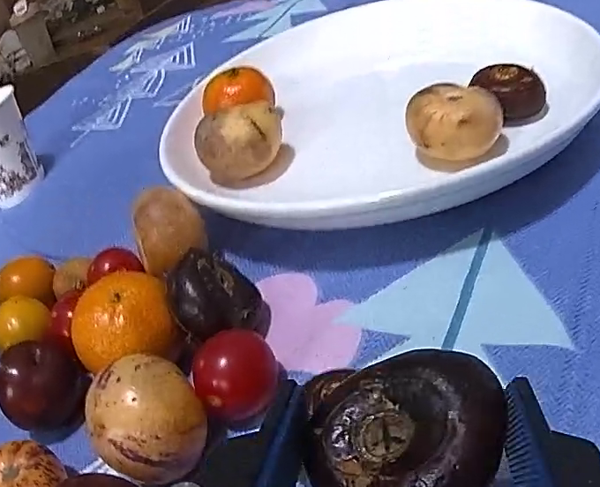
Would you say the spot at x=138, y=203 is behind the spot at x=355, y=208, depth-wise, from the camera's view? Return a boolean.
True
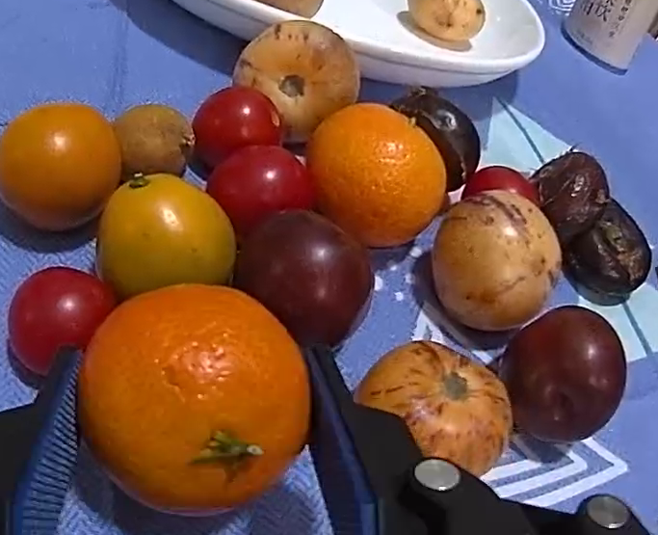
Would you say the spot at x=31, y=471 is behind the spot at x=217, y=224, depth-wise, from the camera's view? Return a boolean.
False
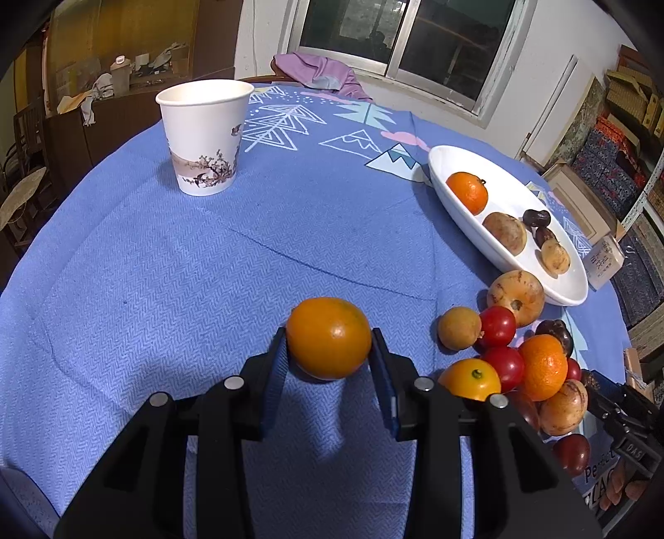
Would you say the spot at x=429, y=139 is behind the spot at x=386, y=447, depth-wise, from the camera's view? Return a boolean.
True
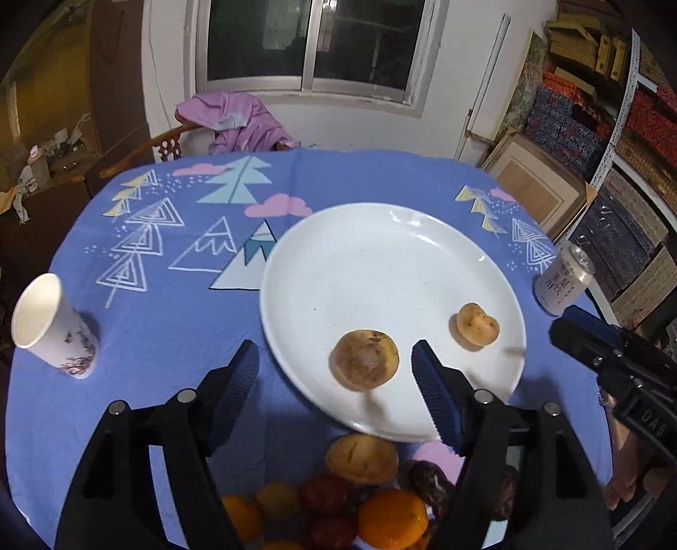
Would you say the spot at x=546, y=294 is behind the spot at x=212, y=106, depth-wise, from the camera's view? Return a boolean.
False
